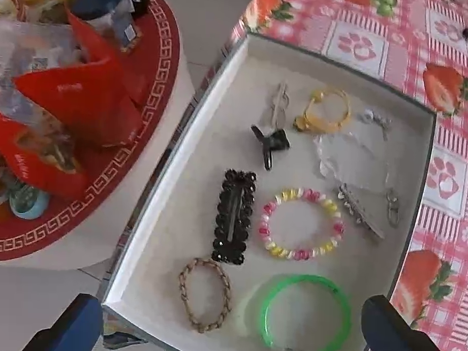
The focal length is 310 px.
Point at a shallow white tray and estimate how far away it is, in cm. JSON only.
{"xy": [173, 232], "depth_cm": 26.6}
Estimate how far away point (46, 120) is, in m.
0.46
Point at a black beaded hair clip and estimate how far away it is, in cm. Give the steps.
Location: (235, 206)
Endpoints: (226, 262), (241, 171)
Size in the image = √((241 - 226)² + (262 - 171)²) = 92 px
True size ≈ 7.7 cm
Distance from the camera = focal length · true size / size in the image = 310 · 7.7 / 92 = 25.9 cm
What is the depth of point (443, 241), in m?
0.25
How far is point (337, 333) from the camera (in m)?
0.24
